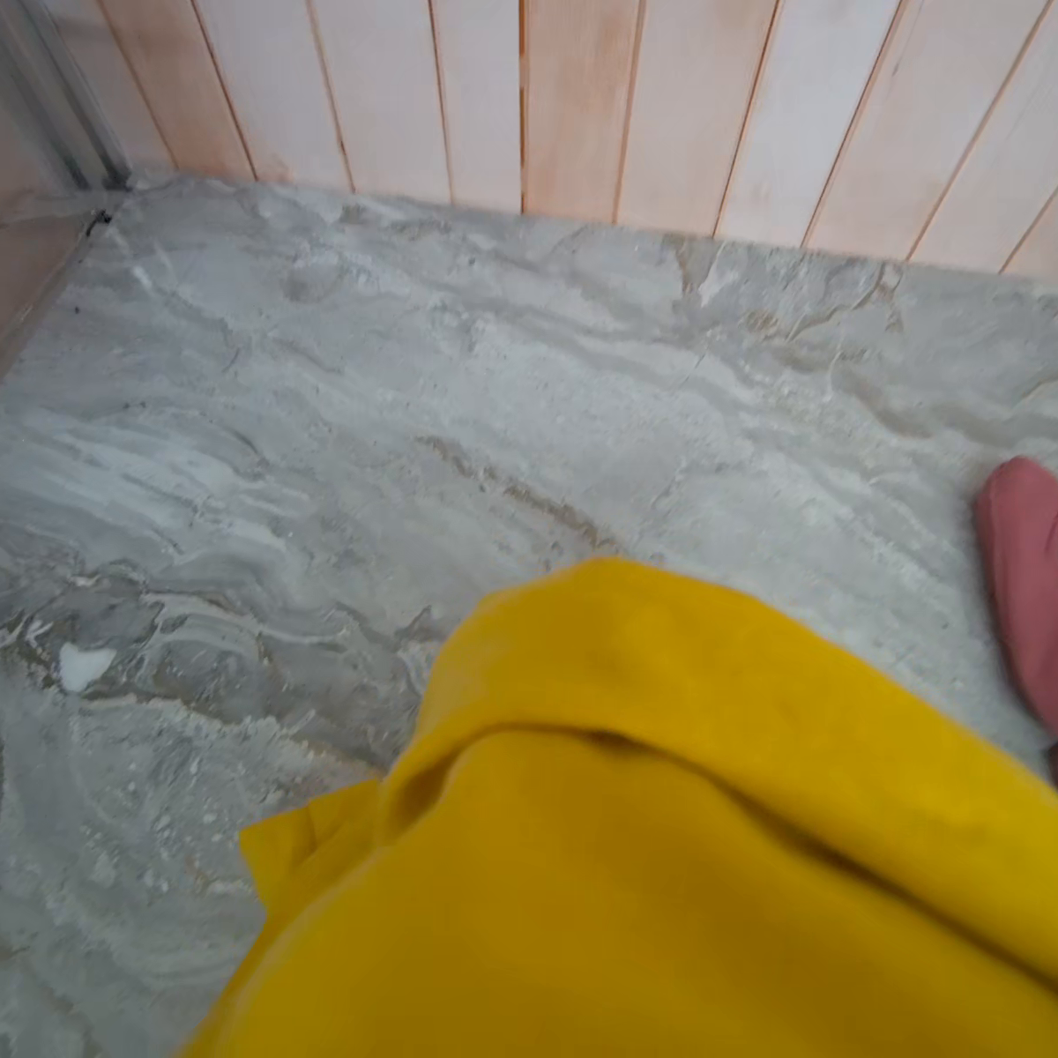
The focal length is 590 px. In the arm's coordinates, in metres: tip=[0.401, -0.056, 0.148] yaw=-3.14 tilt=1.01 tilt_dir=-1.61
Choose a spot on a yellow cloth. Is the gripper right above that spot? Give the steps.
Yellow cloth: pixel (681, 843)
Spot straight below the gripper: (553, 909)
Gap right in the image ~ 0.018 m
Gap up in the image ~ 0.007 m
Image right, in the arm's axes = (cos(yaw), sin(yaw)) = (cos(-3.14), sin(-3.14)) = (-1.000, -0.002)
Image up, in the arm's axes = (-sin(yaw), cos(yaw)) = (0.002, -1.000)
Move = gap right * image right + gap up * image up = 0.018 * (-1.000, -0.002) + 0.007 * (0.002, -1.000) = (-0.018, -0.007) m
Target = tip + move = (0.401, -0.056) + (-0.018, -0.007) = (0.383, -0.063) m
Distance to move = sqrt((-0.018)**2 + (-0.007)**2) = 0.019 m
Lined up (within 0.02 m)? 0.019 < 0.02, so yes
